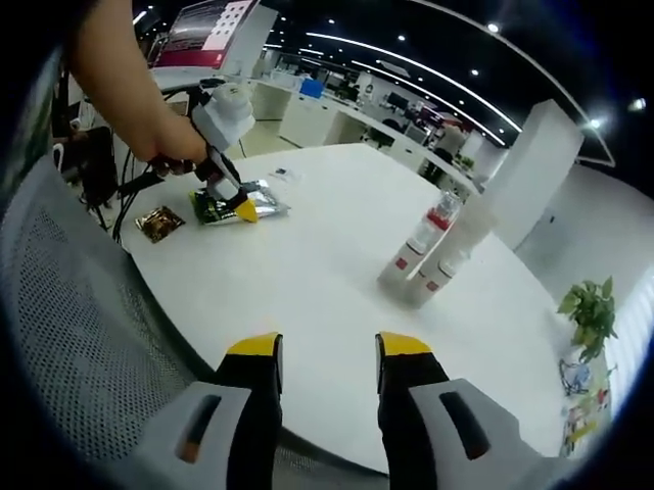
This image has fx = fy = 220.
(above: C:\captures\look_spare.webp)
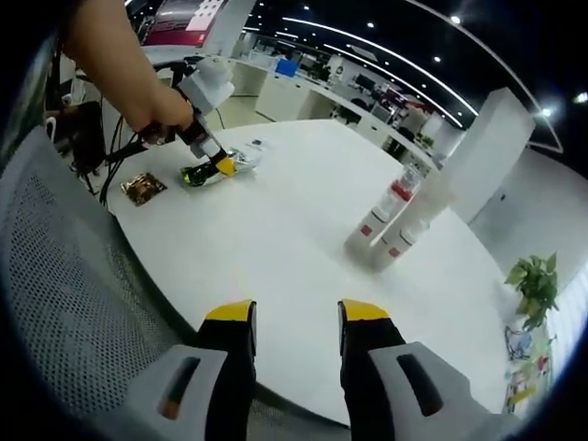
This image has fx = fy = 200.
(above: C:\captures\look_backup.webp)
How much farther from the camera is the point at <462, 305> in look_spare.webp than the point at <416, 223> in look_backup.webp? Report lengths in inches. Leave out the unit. 4.2
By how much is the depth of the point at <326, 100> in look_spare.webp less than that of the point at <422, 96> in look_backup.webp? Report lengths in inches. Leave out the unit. 48.7
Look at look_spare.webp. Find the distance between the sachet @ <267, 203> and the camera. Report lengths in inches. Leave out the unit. 13.9
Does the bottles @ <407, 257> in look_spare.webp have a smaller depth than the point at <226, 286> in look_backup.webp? No
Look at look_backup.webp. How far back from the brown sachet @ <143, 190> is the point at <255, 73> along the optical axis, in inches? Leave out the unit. 104.7
